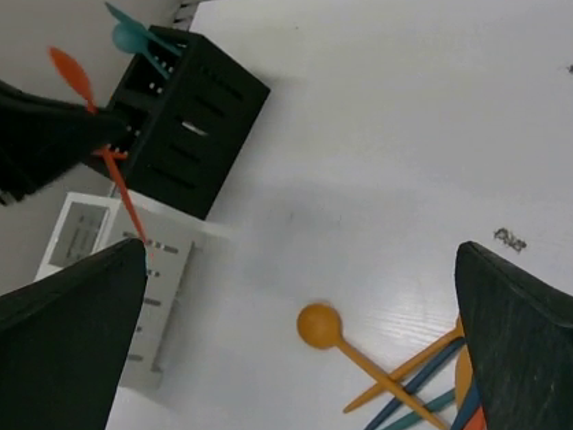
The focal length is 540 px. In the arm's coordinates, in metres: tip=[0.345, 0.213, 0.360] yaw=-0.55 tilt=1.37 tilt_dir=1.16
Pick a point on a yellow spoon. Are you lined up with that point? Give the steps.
Yellow spoon: at (321, 327)
Going straight down, the gripper lands at: (558, 378)
Gap right in the image: about -0.205 m
Gap up in the image: about 0.057 m
Image right, in the arm's axes = (cos(yaw), sin(yaw)) = (cos(-0.55), sin(-0.55)) = (0.853, -0.523)
Image up, in the arm's axes = (-sin(yaw), cos(yaw)) = (0.523, 0.853)
Move = gap right * image right + gap up * image up = -0.205 * (0.853, -0.523) + 0.057 * (0.523, 0.853) = (-0.145, 0.156) m
Target = tip + move = (0.345, 0.213) + (-0.145, 0.156) = (0.200, 0.369) m
Length of the move = sqrt((-0.145)^2 + 0.156^2) = 0.213 m
Lined up (within 0.02 m)? 0.213 >= 0.02, so no
